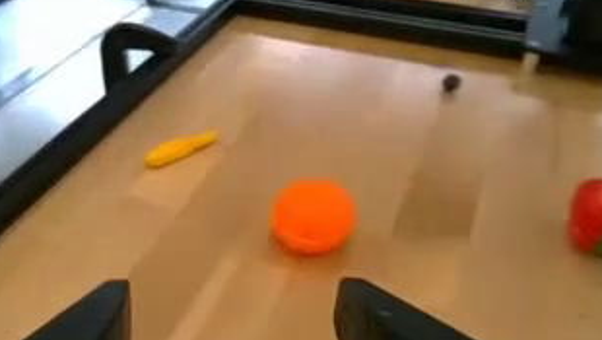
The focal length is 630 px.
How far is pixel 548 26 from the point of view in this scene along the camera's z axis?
0.67m

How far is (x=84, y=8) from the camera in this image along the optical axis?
8.990 ft

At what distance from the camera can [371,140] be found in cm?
52.7

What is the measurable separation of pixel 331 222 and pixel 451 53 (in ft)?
1.07

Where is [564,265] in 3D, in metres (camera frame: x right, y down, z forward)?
(0.160, 0.060, 0.426)

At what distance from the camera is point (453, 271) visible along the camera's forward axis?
0.41 meters

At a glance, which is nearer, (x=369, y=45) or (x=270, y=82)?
(x=270, y=82)

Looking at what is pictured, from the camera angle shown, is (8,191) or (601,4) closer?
(8,191)

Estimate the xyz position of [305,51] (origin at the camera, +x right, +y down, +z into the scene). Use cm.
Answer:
(0.1, -11.9, 65.6)

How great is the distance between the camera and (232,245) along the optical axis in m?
0.41

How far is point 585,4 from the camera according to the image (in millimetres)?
630

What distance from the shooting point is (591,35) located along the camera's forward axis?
25.03 inches

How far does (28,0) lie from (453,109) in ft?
8.86

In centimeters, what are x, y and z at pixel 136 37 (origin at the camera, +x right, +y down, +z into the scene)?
(-16.1, -12.9, 60.1)

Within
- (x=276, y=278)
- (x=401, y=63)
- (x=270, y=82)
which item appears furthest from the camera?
(x=401, y=63)

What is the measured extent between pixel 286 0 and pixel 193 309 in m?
0.45

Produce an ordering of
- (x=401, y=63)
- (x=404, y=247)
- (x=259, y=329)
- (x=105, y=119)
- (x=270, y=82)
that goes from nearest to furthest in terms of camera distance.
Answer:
(x=259, y=329) < (x=404, y=247) < (x=105, y=119) < (x=270, y=82) < (x=401, y=63)

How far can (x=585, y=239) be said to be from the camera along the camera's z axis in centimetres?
42.8

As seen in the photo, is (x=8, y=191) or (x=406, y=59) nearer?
(x=8, y=191)

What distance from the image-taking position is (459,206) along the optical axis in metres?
0.47

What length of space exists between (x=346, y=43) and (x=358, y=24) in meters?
0.03

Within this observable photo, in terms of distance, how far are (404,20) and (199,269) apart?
15.91 inches

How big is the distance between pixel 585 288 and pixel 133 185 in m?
0.30
